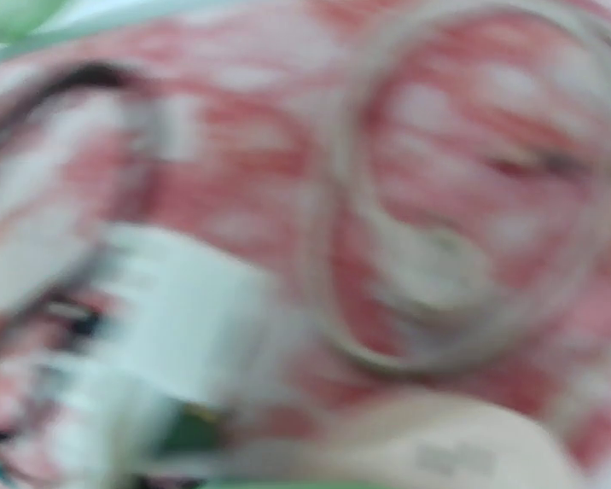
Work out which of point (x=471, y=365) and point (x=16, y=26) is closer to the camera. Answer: Point (x=471, y=365)
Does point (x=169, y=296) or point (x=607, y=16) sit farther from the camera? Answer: Point (x=607, y=16)
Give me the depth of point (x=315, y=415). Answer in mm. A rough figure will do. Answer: 226 mm
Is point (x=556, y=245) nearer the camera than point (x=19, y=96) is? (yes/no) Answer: Yes
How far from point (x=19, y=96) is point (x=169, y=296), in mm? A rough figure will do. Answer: 334 mm
